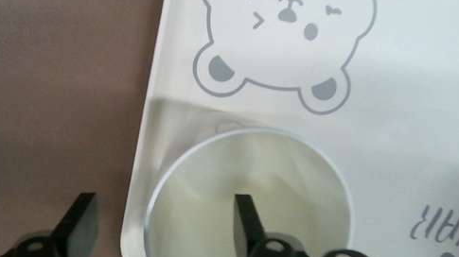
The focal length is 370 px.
Looking at the gripper, is the cream bear tray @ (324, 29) off to its left or its right?
Relative to my fingers, the cream bear tray is on my right.
Looking at the gripper, is the cup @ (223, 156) off to its left or its right?
Relative to my fingers, the cup is on my right.
Estimate how far from the lens the cream bear tray is.
The distance between the lens and the cream bear tray is 20.9 centimeters.
Please report the distance between the lens and the cup.
Along the camera's viewing axis, the cup is 20.3 centimeters out.
